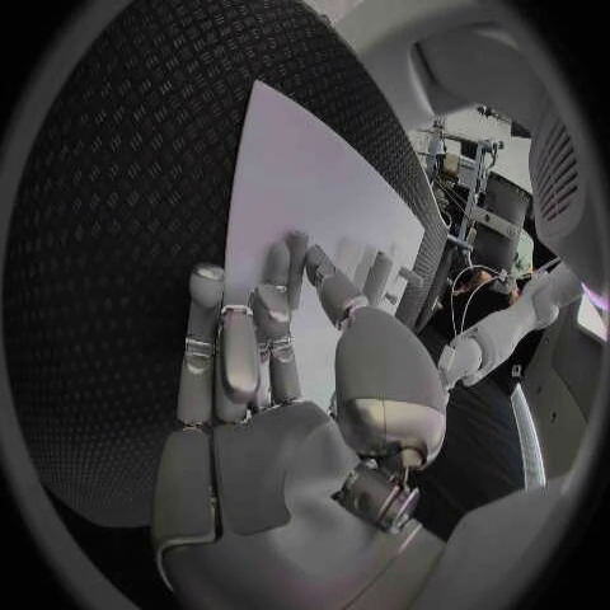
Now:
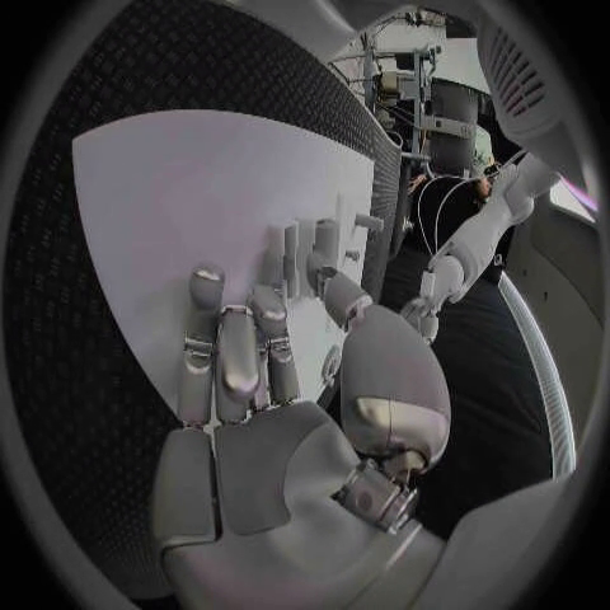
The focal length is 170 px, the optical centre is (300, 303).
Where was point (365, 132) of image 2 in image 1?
[421, 198]
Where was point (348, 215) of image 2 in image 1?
[396, 263]
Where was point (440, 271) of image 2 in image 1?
[460, 350]
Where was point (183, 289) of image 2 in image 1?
[280, 238]
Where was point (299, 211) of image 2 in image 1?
[365, 237]
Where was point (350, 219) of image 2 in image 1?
[396, 267]
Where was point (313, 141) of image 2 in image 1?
[387, 191]
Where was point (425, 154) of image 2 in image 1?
[469, 243]
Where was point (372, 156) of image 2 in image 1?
[423, 224]
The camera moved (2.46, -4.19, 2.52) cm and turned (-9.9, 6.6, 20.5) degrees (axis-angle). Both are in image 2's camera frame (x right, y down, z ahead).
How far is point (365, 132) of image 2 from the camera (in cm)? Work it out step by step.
Match in image 1: (421, 198)
Lens distortion: too large to triangulate
Depth ≈ 22.3 cm
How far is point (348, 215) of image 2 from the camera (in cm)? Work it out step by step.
Match in image 1: (396, 263)
Lens distortion: too large to triangulate
Depth ≈ 22.6 cm
